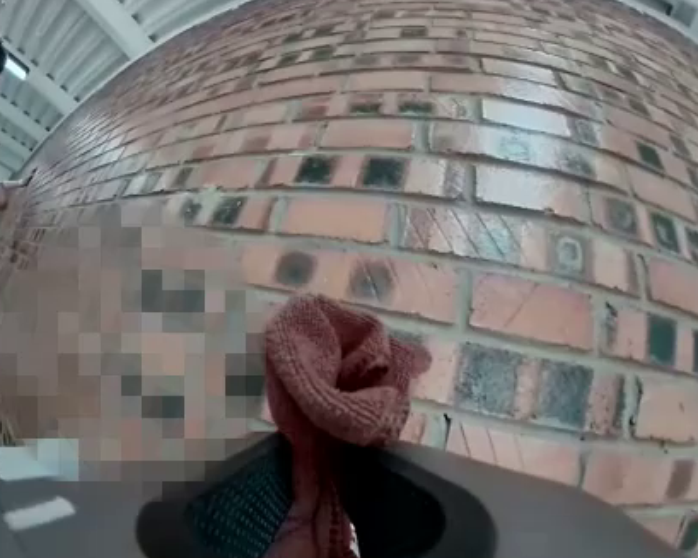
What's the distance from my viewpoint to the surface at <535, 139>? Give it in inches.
9.9
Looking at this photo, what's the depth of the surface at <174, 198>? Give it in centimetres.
34.1
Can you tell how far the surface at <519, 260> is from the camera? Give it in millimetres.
210
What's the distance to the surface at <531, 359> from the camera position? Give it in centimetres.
17.9
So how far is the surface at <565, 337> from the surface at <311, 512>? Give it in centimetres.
22.4
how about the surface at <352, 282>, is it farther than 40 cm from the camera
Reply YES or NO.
NO
